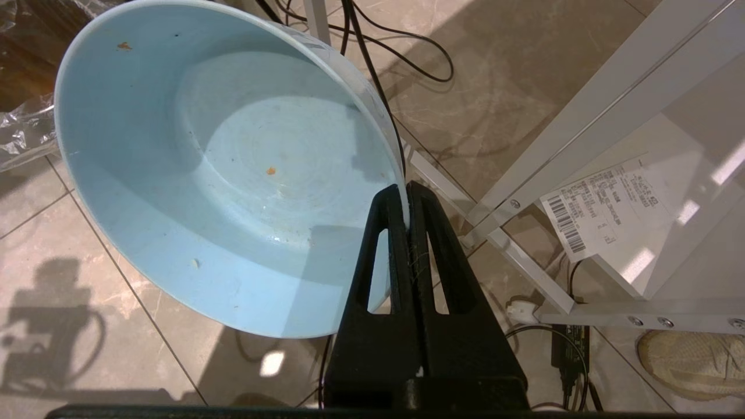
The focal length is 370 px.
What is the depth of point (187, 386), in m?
0.641
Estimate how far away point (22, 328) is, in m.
0.671
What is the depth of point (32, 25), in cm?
52.1
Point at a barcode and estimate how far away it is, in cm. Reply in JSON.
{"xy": [565, 224], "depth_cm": 41.7}
